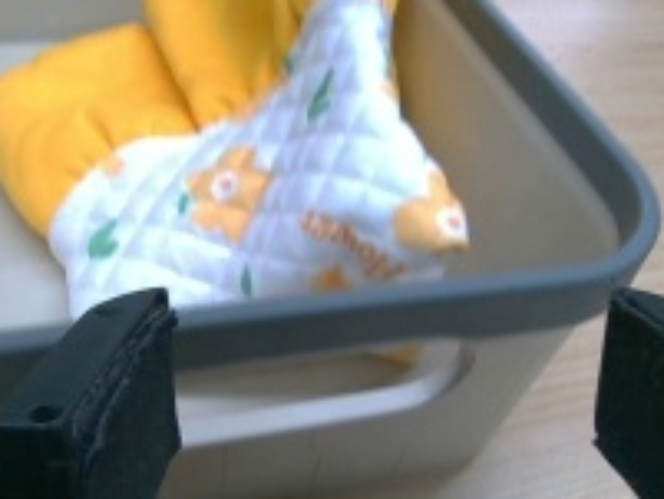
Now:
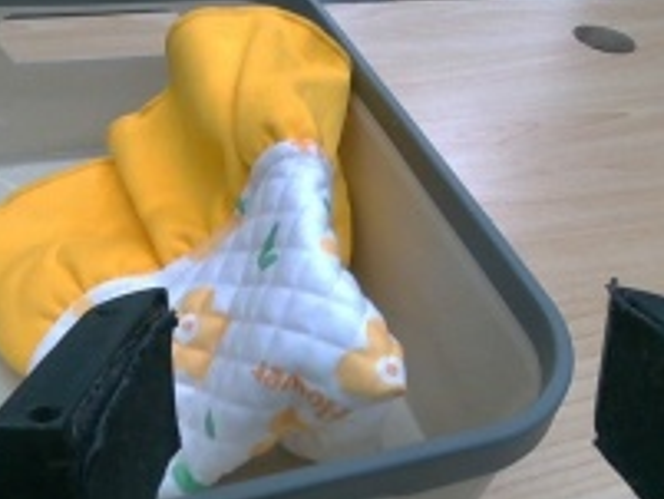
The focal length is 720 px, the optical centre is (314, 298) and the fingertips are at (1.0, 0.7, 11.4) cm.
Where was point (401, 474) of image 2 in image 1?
[467, 308]
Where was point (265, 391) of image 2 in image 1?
[312, 243]
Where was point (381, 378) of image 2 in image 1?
[441, 231]
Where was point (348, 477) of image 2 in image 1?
[408, 303]
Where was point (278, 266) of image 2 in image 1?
[331, 112]
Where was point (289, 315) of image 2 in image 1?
[341, 161]
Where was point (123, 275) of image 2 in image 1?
[156, 136]
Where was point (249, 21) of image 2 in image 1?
out of view
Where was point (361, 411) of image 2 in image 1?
[416, 269]
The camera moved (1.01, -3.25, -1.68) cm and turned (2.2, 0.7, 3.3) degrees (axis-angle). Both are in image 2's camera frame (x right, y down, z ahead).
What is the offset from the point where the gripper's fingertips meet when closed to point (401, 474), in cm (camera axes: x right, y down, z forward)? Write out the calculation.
In image 1: (467, 308)
Lens distortion: small
Corrected for the turn = (467, 308) rotated by (-2.2, -0.7, -3.3) degrees = (459, 327)
Disparity in y = 327 - 474 = -147 px
Pixels from centre = 327 - 298 = 29 px
Depth = (focal length × move down - pixels from centre × move ahead) / disparity = (720 × (-3.25) - 29 × (-1.68)) / (-147) = (-2340 - (-48.72)) / (-147) = -2291.28 / (-147) = 15.6 cm
Right of the camera = (x - centre x) × depth / focal length = (401 - 314) × 15.6 / 720 = 1.9 cm
Down from the camera = (y - centre y) × depth / focal length = (474 - 298) × 15.6 / 720 = 3.8 cm
From the fingertips = (right, down, depth) - fingertips = (1.9, 3.8, 15.6) - (1.0, 0.7, 11.4) = (0.9, 3.1, 4.2) cm
Would closing now pinch that exact spot? no
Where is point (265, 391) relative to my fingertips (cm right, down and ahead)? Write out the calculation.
In image 1: (312, 243)
Lens distortion: small
Corrected for the turn = (312, 243) rotated by (-2.2, -0.7, -3.3) degrees = (301, 271)
Disparity in y = 271 - 391 = -120 px
Pixels from centre = 271 - 298 = -27 px
Depth = (focal length × move down - pixels from centre × move ahead) / disparity = (720 × (-3.25) - (-27) × (-1.68)) / (-120) = (-2340 - 45.36) / (-120) = -2385.36 / (-120) = 19.9 cm
Right of the camera = (x - centre x) × depth / focal length = (265 - 314) × 19.9 / 720 = -1.4 cm
Down from the camera = (y - centre y) × depth / focal length = (391 - 298) × 19.9 / 720 = 2.6 cm
From the fingertips = (right, down, depth) - fingertips = (-1.4, 2.6, 19.9) - (1.0, 0.7, 11.4) = (-2.4, 1.9, 8.5) cm
Would closing now pinch that exact spot? no
